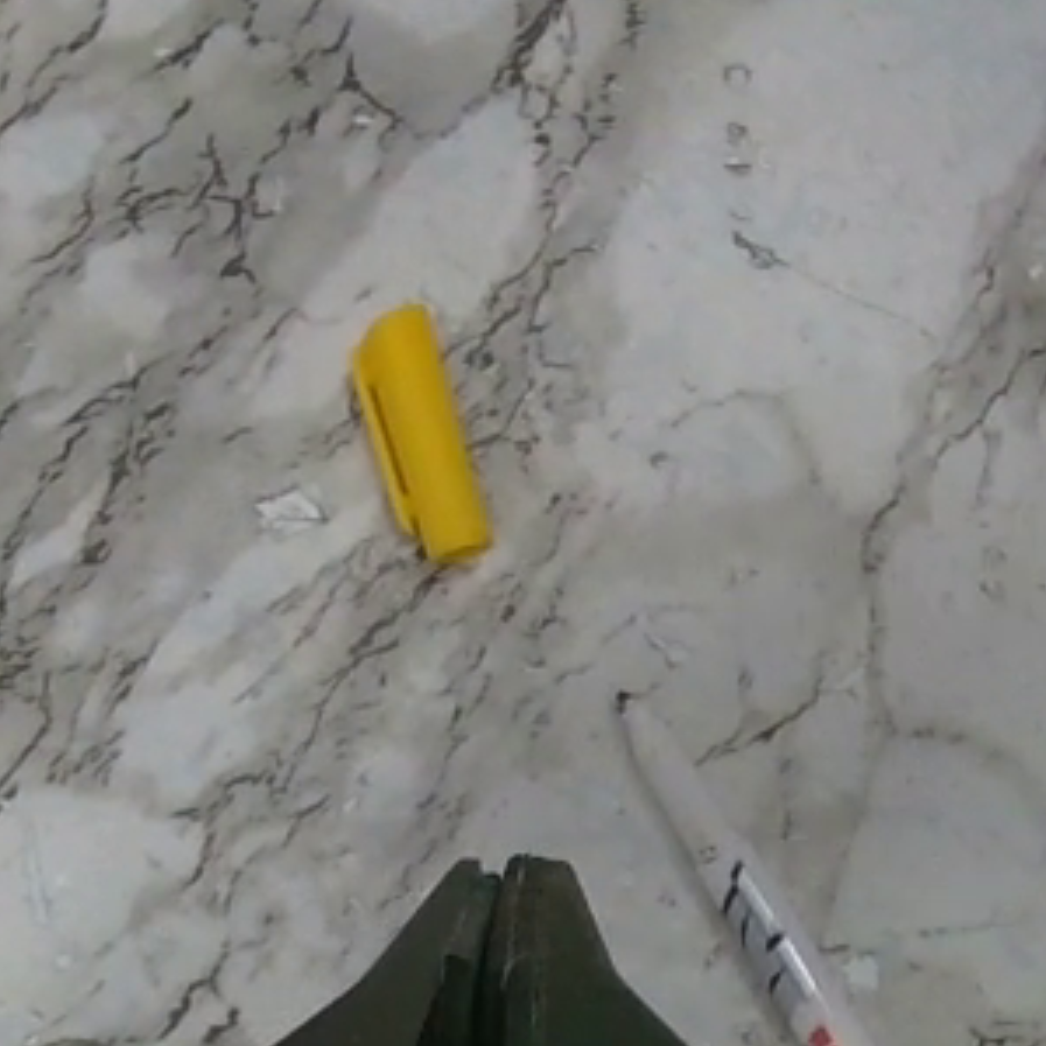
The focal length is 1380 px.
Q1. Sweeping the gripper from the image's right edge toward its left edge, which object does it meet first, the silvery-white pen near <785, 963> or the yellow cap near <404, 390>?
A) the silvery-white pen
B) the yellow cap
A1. A)

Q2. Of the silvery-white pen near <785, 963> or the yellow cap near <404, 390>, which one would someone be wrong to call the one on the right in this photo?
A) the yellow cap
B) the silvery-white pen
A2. A)

